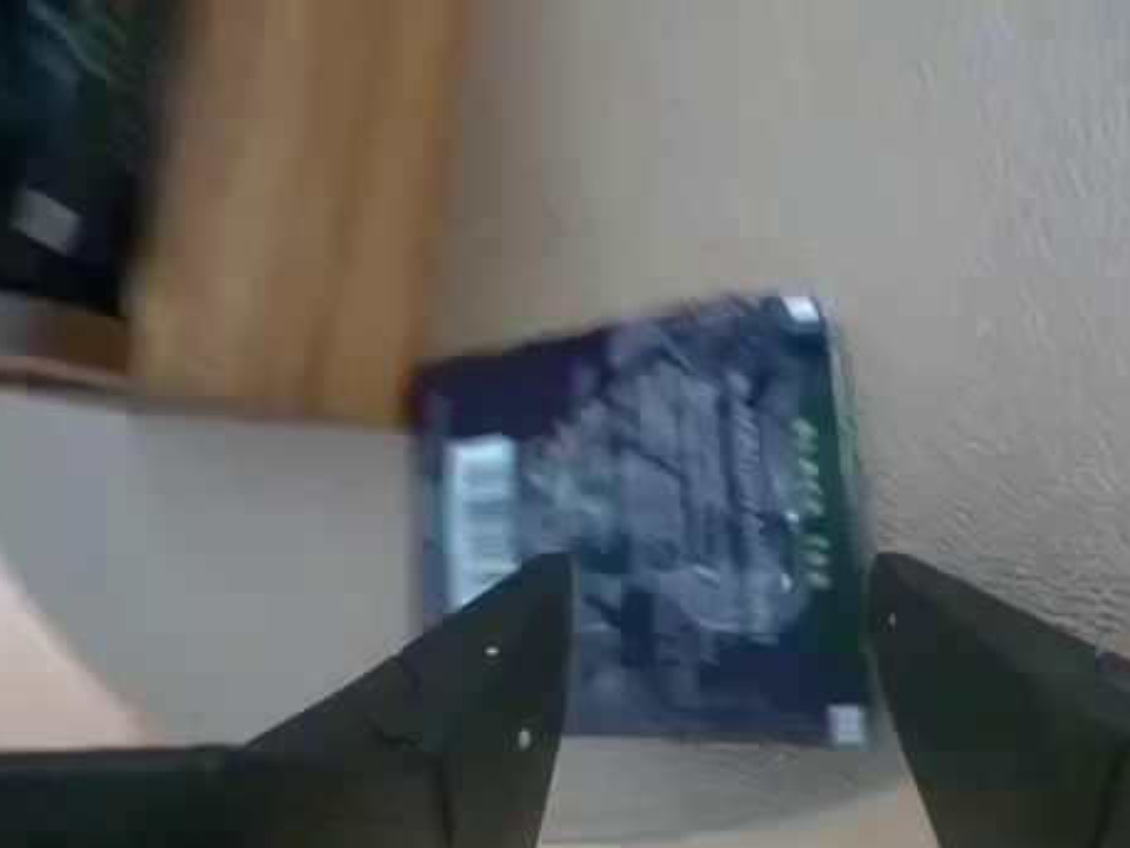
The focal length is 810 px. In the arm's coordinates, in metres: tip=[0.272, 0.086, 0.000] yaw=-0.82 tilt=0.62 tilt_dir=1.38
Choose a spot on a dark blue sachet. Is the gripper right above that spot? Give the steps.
Dark blue sachet: pixel (641, 508)
Going straight down, the gripper lands at: (737, 585)
Offset right in the picture ≈ -0.015 m
Offset up in the picture ≈ 0.011 m
Picture right, in the arm's axes = (cos(yaw), sin(yaw)) = (cos(-0.82), sin(-0.82)) = (0.682, -0.731)
Picture up, in the arm's axes = (-sin(yaw), cos(yaw)) = (0.731, 0.682)
Move = offset right × picture right + offset up × picture up = -0.015 × (0.682, -0.731) + 0.011 × (0.731, 0.682) = (-0.002, 0.018) m
New position = tip + move = (0.272, 0.086) + (-0.002, 0.018) = (0.270, 0.104) m
Length of the move = √((-0.002)² + 0.018²) = 0.018 m
Lined up (within 0.02 m)? 0.018 < 0.02, so yes
